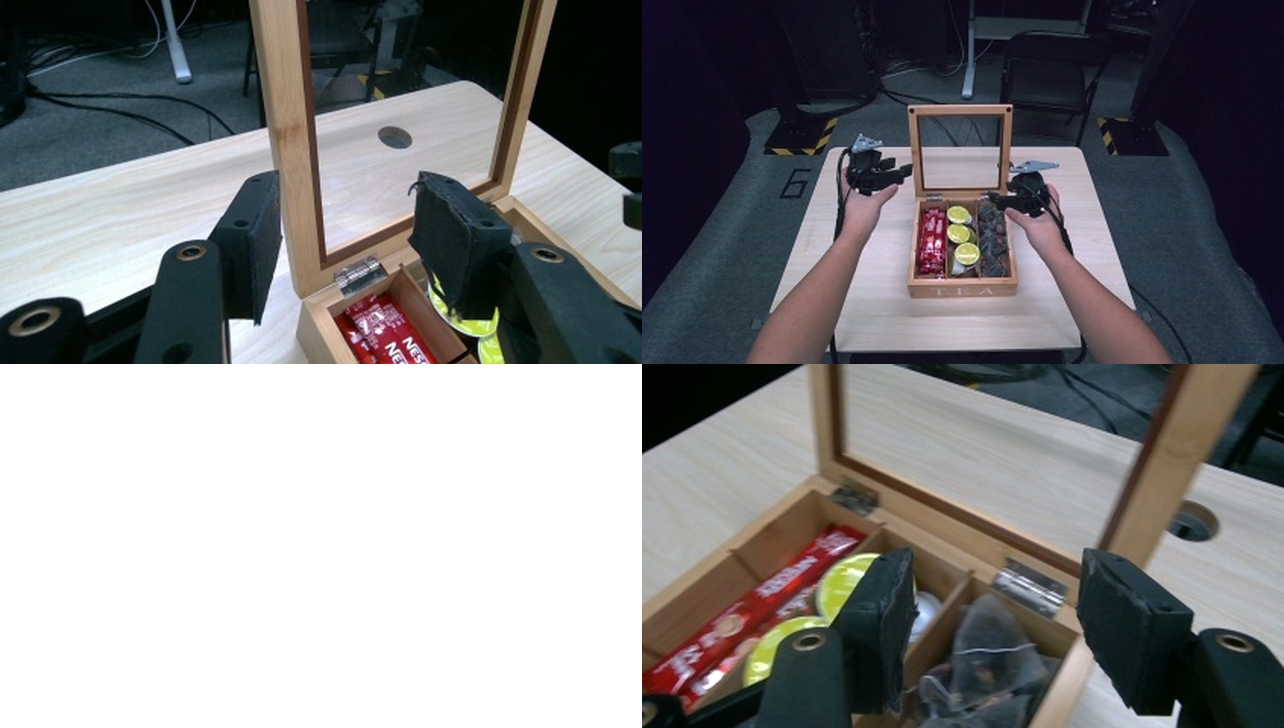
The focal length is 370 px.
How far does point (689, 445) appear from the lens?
0.436 meters

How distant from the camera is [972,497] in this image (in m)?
0.353

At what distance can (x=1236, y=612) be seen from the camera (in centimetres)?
26.5

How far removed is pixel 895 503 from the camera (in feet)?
0.790

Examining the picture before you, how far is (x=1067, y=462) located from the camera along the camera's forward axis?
377 mm

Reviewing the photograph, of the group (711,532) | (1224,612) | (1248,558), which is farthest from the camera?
(711,532)

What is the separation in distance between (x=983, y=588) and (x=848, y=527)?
0.120 m

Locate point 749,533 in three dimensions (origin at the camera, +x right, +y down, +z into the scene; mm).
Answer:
(-141, -8, 241)

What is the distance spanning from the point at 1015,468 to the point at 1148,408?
1390 mm

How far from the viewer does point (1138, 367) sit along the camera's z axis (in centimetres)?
167.5

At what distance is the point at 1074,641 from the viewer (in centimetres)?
19.0

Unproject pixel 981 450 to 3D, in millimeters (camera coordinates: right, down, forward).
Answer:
(20, -102, 396)

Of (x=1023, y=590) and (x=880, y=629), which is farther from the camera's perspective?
(x=1023, y=590)

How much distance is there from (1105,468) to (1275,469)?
1.271 m

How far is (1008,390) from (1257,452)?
97.3 cm

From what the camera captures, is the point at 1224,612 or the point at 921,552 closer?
the point at 921,552

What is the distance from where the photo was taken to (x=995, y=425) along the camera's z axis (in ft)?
1.388

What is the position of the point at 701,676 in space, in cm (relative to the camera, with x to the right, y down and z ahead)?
(-14.9, 7.4, 20.7)

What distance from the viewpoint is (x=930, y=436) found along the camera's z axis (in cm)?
41.8

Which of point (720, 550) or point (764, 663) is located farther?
point (720, 550)

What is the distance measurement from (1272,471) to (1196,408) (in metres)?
1.466

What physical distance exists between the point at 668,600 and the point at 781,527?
77mm

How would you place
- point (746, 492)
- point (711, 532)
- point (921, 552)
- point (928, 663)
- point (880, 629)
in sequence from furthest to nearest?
point (746, 492) → point (711, 532) → point (921, 552) → point (928, 663) → point (880, 629)
